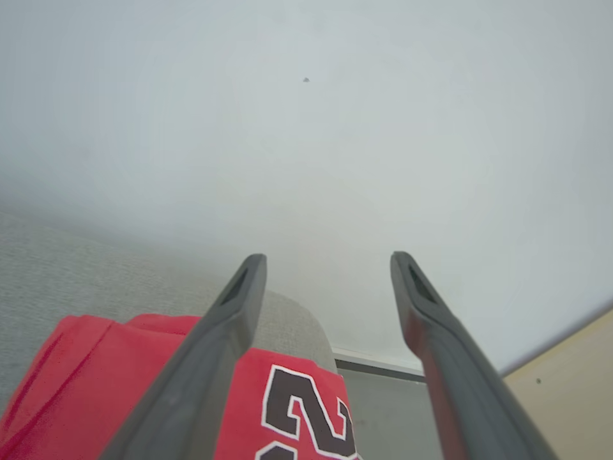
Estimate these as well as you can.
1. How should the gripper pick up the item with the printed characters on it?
It looks like soft fabric, so pinch a fold of it gently and lift slowly so it doesn't snag.
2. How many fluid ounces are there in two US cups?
Two US cups hold 16 US fluid ounces.
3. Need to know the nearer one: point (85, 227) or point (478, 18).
Point (478, 18)
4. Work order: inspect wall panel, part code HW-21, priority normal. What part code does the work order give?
HW-21
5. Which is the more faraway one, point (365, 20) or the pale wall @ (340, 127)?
The pale wall @ (340, 127)
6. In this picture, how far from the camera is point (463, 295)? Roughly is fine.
24 inches
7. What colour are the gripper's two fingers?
The gripper's fingers are grey.
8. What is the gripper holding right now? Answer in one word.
Nothing
